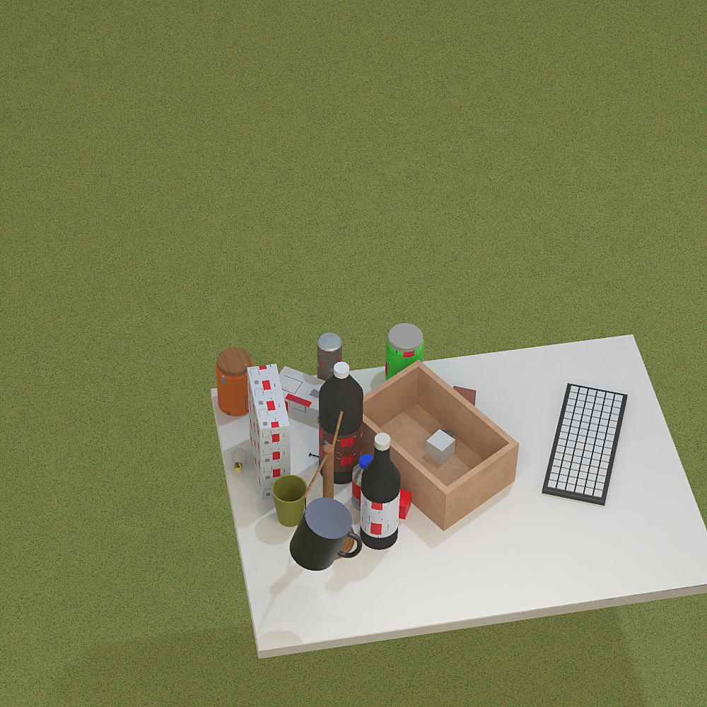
Please compute the straight-line distance between point x=664, y=406 and the can at x=328, y=354.
(A) 2.9 metres
(B) 6.1 metres
(C) 1.4 metres
(D) 0.7 metres
C
Please compute the straight-line distance between the bottle at x=380, y=498 and the box at x=268, y=426.
(A) 0.2 metres
(B) 0.3 metres
B
Please compute the straight-line distance between the jar at x=233, y=381 and point x=190, y=378.
(A) 2.5 metres
(B) 1.7 metres
(C) 1.2 metres
C
Please compute the straight-line distance between point x=461, y=388 and point x=375, y=433. Round it.
0.3 metres.
Please compute the straight-line distance between point x=512, y=468 and point x=536, y=669.
(A) 0.4 metres
(B) 0.8 metres
(C) 0.2 metres
(D) 0.1 metres
B
Give me the range from the camera to point x=461, y=388.
(A) 4.2 metres
(B) 11.2 metres
(C) 6.9 metres
A
Which of these is closer to the viewer: the jar at x=233, y=381 or point x=190, y=378?
(A) the jar at x=233, y=381
(B) point x=190, y=378
A
